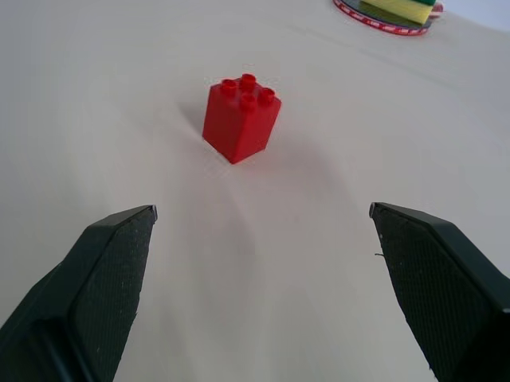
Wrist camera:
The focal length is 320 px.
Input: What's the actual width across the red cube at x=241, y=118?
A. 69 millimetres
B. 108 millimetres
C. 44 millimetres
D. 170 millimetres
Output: C
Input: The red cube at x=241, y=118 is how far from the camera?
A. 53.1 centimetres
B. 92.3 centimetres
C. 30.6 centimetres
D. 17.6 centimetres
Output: D
